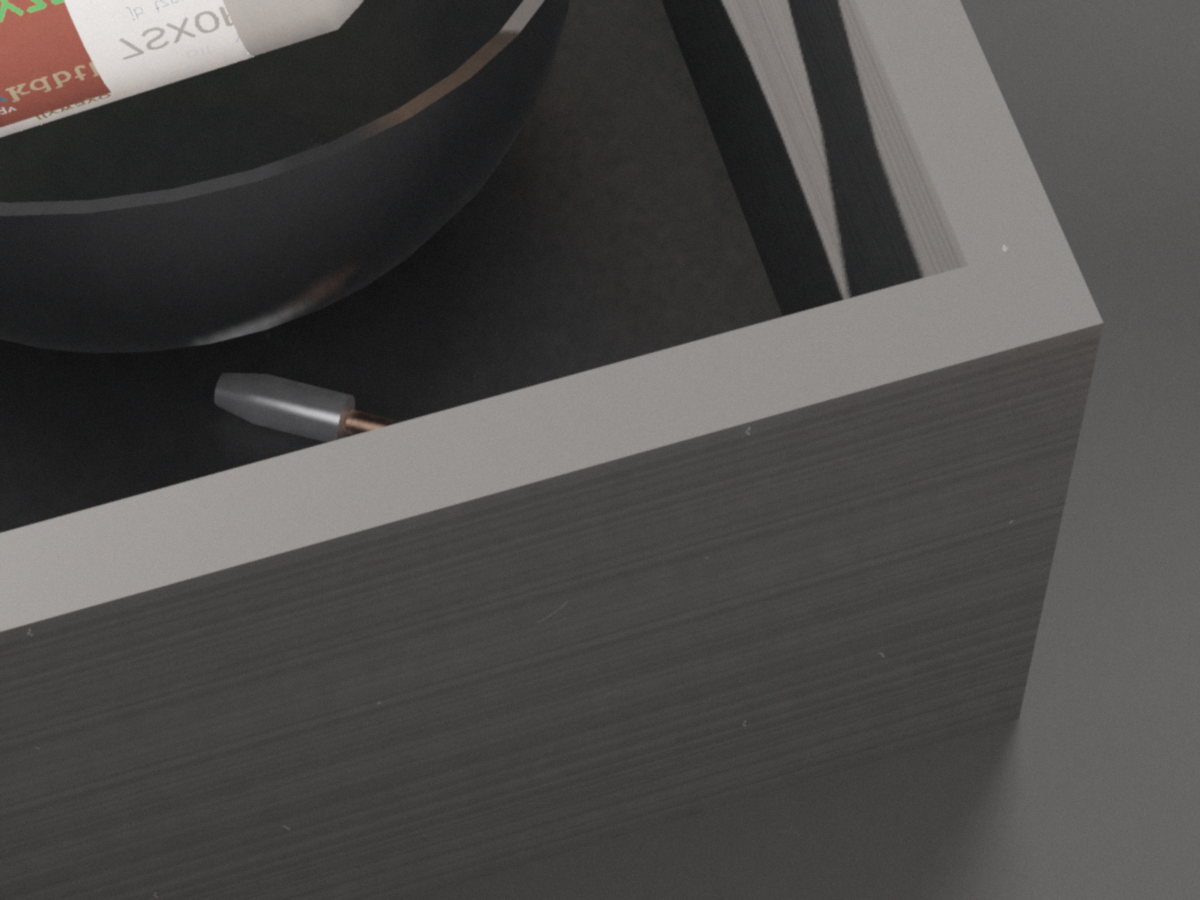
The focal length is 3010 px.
Q: Let me know the depth of the plug @ (294, 407).
A. 488mm B. 339mm
A: A
Q: the depth at the surface at (984, 329)?
A. 89mm B. 180mm C. 364mm D. 44mm
A: C
Q: Is it the case that the surface at (456, 421) is closer to the camera than the surface at (1092, 549)?
A. Yes B. No
A: A
